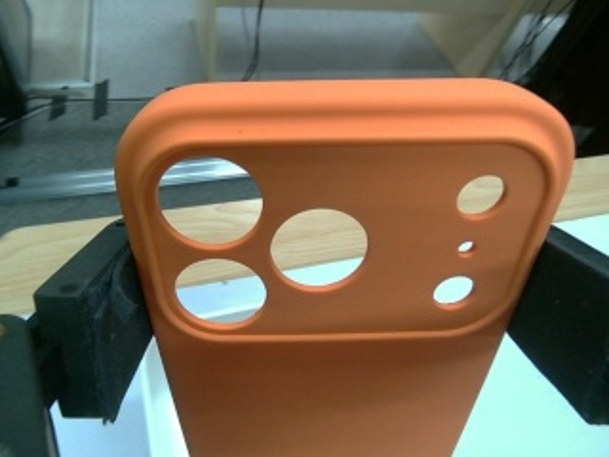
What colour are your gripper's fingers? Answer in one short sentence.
The gripper's fingers are black.
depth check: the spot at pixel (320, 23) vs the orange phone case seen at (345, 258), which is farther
the spot at pixel (320, 23)
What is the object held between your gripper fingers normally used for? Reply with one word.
Protection
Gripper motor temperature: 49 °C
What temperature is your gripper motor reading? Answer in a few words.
49 °C
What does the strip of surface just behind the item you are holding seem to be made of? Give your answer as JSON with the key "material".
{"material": "wood"}
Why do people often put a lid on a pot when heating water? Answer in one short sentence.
A lid keeps the heat in, so the water boils faster.
